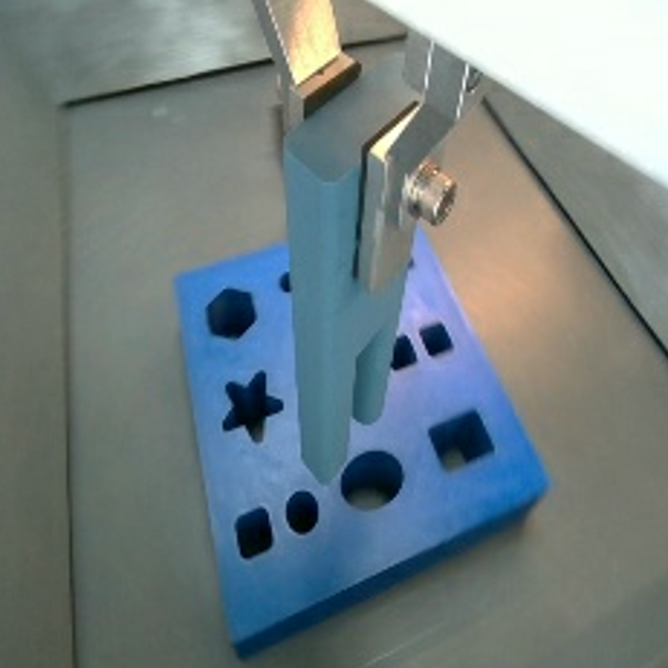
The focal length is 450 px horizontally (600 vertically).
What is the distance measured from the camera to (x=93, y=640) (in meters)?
0.306

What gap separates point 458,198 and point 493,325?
0.462 ft

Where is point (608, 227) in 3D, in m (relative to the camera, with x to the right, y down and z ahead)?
(0.296, -0.087, 0.492)

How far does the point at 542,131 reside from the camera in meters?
0.559

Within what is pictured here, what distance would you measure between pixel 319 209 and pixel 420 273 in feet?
0.978

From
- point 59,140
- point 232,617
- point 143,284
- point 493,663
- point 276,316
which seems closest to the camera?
point 232,617

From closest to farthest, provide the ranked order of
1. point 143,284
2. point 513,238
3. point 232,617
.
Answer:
point 232,617 < point 143,284 < point 513,238

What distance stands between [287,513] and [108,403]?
0.611 ft

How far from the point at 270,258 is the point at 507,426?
0.731 feet

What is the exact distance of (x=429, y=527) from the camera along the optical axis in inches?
12.02

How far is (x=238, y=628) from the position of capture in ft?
0.888

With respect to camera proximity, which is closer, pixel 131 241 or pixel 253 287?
pixel 253 287

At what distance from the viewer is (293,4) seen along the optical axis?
0.118 meters

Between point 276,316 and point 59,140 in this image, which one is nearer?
point 276,316

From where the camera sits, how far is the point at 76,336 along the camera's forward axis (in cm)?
41.5

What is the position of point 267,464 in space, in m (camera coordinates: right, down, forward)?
(-0.047, 0.069, 0.319)

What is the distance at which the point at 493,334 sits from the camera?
1.458 ft

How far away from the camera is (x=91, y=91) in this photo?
0.577 meters

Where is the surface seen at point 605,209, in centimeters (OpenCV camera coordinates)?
(29.5, -10.2, 49.6)

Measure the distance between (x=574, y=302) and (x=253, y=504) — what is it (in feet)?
1.179

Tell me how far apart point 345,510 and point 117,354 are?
0.242 metres

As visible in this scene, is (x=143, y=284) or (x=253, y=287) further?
(x=143, y=284)

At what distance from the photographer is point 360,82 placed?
0.445 ft
